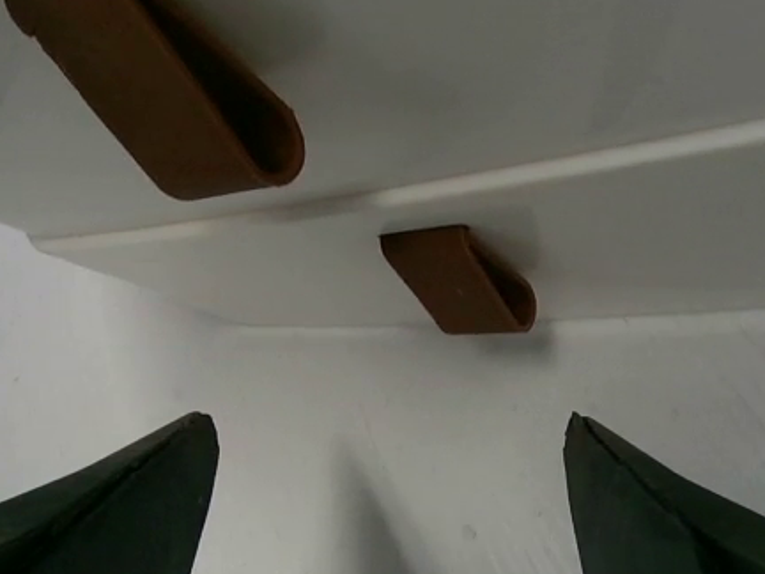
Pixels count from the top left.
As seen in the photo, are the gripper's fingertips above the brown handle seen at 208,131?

No.

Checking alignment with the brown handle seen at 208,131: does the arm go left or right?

Left.

